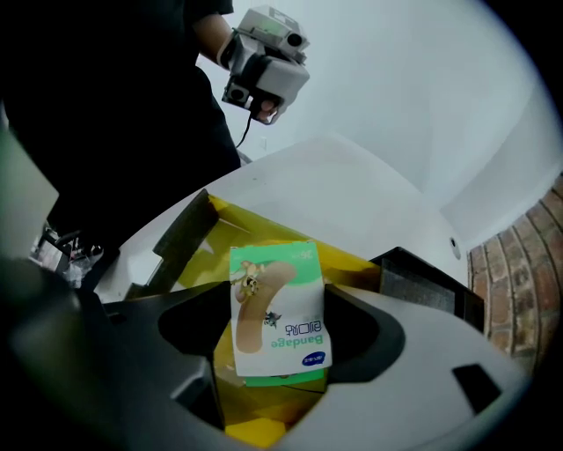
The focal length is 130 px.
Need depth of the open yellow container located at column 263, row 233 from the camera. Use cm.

15.9

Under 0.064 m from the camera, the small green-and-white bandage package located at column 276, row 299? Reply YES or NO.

NO

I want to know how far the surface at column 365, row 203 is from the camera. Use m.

0.235

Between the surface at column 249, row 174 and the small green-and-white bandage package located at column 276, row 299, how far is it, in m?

0.205

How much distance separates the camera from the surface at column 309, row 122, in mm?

613

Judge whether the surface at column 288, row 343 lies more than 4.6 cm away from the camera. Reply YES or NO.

YES

